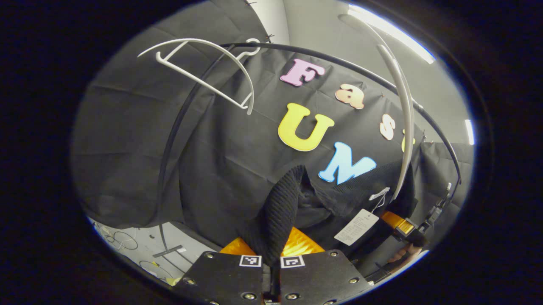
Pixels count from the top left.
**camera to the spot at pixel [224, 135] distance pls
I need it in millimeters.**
823

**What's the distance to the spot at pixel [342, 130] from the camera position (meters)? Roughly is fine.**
0.73

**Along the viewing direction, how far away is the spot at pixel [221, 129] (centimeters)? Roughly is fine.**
82

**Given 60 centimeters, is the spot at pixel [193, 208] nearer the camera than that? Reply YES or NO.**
NO.

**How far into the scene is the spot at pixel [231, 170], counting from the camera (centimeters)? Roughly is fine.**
83

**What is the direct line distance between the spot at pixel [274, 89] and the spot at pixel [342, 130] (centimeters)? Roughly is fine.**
56

